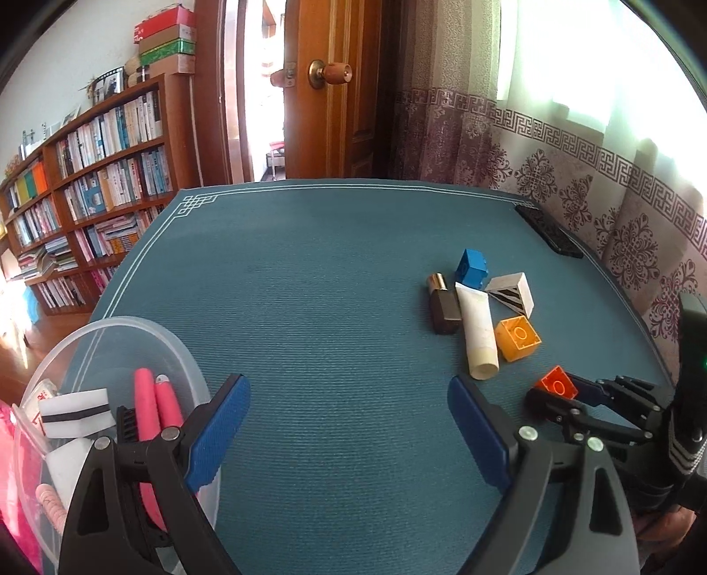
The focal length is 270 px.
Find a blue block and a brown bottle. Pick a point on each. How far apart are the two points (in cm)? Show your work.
Blue block: pixel (472, 272), depth ≈ 23.8 cm
Brown bottle: pixel (445, 312), depth ≈ 21.1 cm
Difference across the image ≈ 5.3 cm
Depth difference = 23.8 - 21.1 = 2.7 cm
Straight-line distance = √(difference across the image² + depth difference²) = √(5.3² + 2.7²) = 5.9 cm
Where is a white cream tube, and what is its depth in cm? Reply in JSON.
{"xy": [482, 354], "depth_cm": 17.9}
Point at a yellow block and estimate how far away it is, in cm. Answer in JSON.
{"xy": [516, 338], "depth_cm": 19.2}
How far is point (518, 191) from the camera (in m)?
0.506
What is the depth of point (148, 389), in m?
0.134
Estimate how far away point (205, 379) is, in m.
0.175
